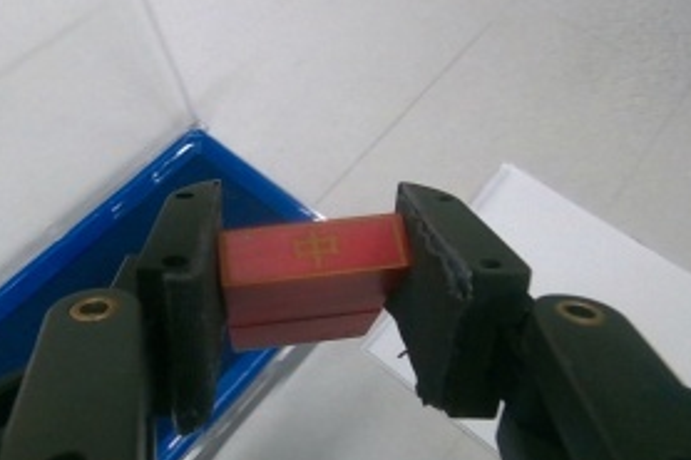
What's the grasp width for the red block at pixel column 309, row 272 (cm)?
It measures about 3.4 cm.

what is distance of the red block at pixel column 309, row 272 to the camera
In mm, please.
The red block at pixel column 309, row 272 sits about 99 mm away.

